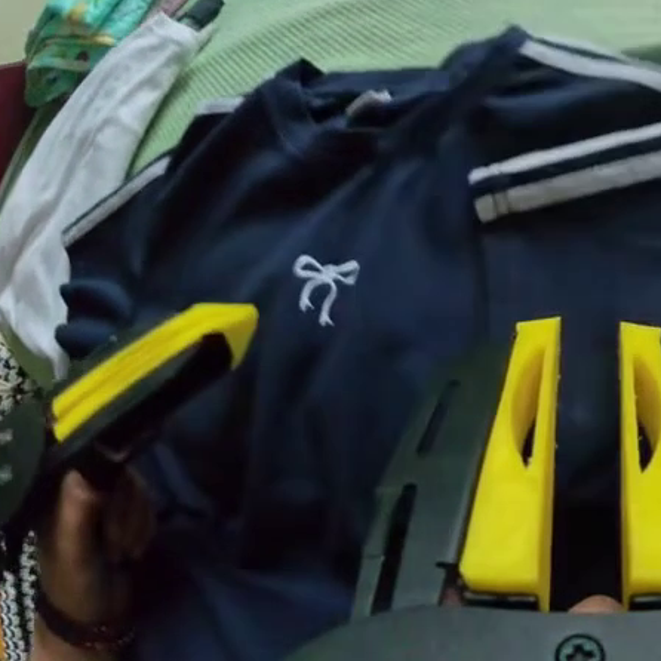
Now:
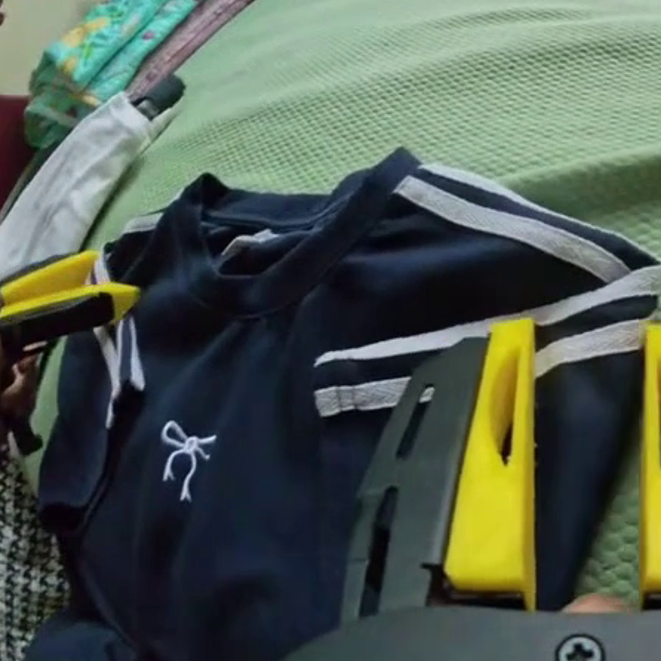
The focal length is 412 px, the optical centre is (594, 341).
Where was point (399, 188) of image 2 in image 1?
[522, 50]
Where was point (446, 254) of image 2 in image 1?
[575, 95]
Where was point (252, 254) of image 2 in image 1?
[380, 109]
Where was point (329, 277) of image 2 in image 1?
[466, 118]
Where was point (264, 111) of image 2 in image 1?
[334, 10]
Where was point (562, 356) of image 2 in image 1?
out of view
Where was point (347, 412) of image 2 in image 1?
[502, 216]
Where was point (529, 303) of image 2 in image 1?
[646, 128]
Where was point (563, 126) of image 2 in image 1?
[632, 16]
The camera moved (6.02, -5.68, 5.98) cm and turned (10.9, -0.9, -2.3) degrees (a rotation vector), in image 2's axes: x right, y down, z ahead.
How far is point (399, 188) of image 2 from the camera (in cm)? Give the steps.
Same point in image 1: (522, 50)
Lens distortion: too large to triangulate
Depth ≈ 17.9 cm
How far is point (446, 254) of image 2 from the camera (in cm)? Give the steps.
Same point in image 1: (575, 95)
Lens distortion: too large to triangulate
Depth ≈ 16.6 cm
